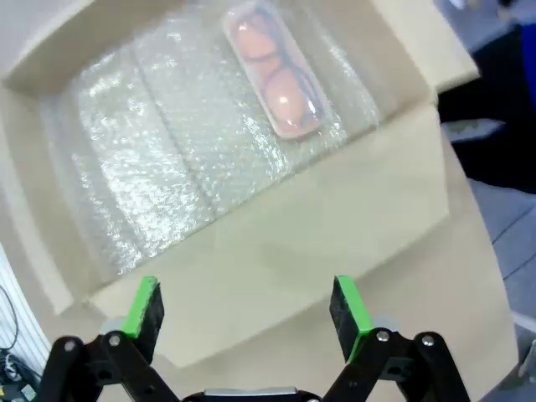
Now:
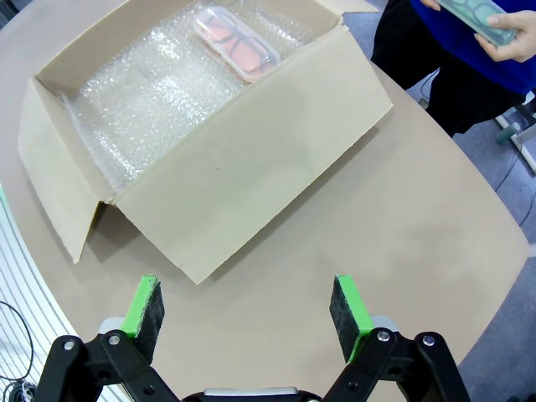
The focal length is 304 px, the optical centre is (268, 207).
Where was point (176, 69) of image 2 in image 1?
[190, 83]
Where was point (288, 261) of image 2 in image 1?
[277, 355]
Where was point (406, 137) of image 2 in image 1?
[448, 243]
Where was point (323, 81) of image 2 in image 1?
[379, 191]
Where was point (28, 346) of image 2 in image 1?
[13, 322]
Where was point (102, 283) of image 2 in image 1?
[85, 326]
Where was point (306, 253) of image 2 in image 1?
[298, 351]
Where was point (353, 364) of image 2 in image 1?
on the gripper
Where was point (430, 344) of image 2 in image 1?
on the gripper
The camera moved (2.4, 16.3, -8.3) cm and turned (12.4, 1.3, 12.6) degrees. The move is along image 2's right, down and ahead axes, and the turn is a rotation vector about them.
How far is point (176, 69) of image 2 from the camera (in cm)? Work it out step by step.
Match in image 1: (190, 83)
Lens distortion: too large to triangulate
Estimated depth ≈ 41.1 cm
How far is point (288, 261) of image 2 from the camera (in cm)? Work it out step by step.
Match in image 1: (277, 355)
Lens distortion: too large to triangulate
Estimated depth ≈ 36.0 cm
